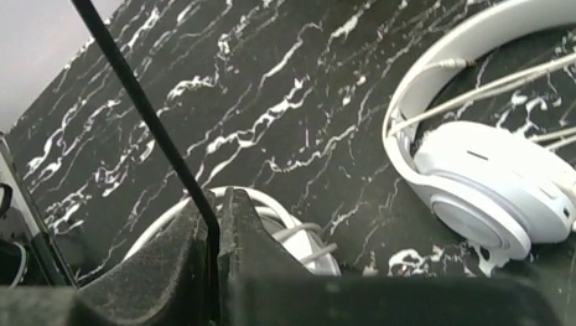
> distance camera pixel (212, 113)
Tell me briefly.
The distance between the lens and pixel (212, 113) is 524 mm.
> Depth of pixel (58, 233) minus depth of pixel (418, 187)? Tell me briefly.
The range offset of pixel (58, 233) beyond pixel (418, 187) is 232 mm.
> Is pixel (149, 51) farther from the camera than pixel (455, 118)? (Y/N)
Y
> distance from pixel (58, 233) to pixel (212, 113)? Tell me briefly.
The Euclidean distance from pixel (58, 233) to pixel (212, 113) measures 208 mm.
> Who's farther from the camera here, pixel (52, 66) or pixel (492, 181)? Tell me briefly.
Of the pair pixel (52, 66) and pixel (492, 181), the one farther out is pixel (52, 66).
